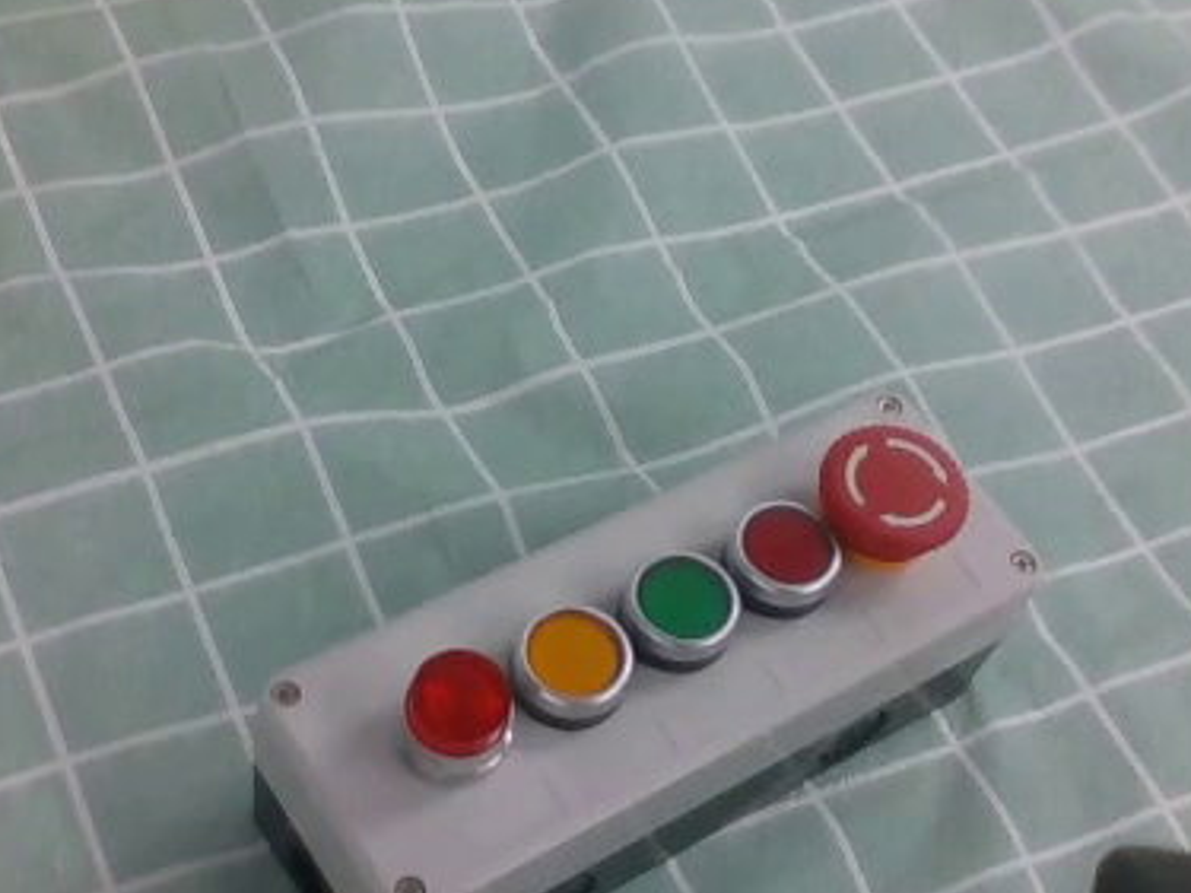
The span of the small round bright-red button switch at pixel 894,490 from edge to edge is 4 cm.
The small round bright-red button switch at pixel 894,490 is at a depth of 49 cm.
